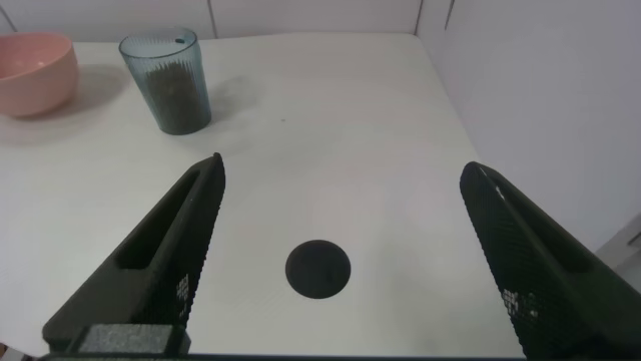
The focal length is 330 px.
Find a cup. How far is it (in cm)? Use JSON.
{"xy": [167, 79], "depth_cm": 36.1}
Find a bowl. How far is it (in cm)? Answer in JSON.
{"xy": [33, 72], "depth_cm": 39.1}
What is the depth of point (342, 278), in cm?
28.6
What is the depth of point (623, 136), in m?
0.218
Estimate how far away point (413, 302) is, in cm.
27.2
